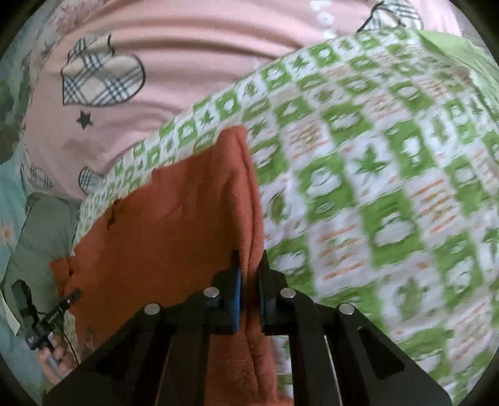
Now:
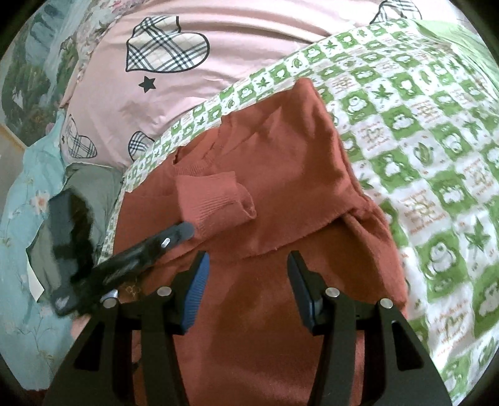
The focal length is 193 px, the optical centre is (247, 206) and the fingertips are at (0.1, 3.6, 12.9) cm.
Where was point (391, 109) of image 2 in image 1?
[380, 200]
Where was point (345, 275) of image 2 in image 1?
out of view
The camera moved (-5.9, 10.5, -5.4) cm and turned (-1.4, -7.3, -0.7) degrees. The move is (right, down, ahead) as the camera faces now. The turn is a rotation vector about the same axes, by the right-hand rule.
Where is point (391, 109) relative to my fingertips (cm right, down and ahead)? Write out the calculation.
Match in image 1: (380, 200)
Lens distortion: too large to triangulate
Depth by eye ≈ 15.3 cm
Right of the camera ≈ 16.5 cm
Down from the camera ≈ -11.1 cm
From the fingertips = (right, down, depth) - fingertips = (16.5, -11.1, 15.3) - (0.1, 3.6, 12.9) = (16.4, -14.7, 2.4) cm
Between the fingers? no
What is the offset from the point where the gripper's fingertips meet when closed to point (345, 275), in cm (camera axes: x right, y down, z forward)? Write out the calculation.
Match in image 1: out of view, so can't triangulate
Depth by eye ≈ 12.2 cm
Right of the camera ≈ 7.2 cm
Down from the camera ≈ 5.1 cm
From the fingertips = (right, down, depth) - fingertips = (7.2, 5.1, 12.2) - (0.1, 3.6, 12.9) = (7.1, 1.5, -0.7) cm
Between the fingers? no
